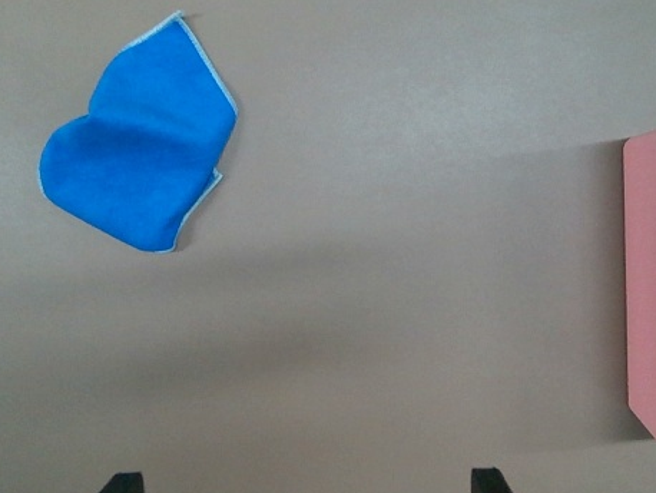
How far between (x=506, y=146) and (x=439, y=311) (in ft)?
0.613

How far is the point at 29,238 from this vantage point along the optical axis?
623 mm

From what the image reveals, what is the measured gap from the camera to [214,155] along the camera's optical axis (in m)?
0.581

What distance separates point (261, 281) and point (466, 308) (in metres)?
0.225

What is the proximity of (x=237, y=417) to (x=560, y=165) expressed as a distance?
1.474 feet

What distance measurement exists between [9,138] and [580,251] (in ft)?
2.045

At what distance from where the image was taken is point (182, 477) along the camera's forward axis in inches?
25.40

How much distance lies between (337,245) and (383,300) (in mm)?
77

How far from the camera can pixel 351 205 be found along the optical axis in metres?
0.591

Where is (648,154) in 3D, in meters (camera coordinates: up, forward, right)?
(0.085, 0.501, 0.294)

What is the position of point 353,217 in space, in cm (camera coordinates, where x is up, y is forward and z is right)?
(3.1, 59.2, 2.7)

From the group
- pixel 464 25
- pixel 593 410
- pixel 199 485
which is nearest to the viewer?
pixel 464 25

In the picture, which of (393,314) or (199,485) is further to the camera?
(199,485)

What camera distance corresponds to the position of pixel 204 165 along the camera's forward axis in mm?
580

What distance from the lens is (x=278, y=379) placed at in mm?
621

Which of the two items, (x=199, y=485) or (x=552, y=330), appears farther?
(x=199, y=485)

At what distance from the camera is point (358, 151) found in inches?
22.97

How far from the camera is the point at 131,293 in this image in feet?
2.041

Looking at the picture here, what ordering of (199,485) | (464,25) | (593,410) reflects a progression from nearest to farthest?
1. (464,25)
2. (593,410)
3. (199,485)

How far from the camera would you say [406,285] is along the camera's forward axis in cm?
59.7

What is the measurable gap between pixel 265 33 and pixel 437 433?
469 mm

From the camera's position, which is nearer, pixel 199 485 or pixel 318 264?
pixel 318 264

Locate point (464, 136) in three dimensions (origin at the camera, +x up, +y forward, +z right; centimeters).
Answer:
(11.2, 57.3, 14.2)
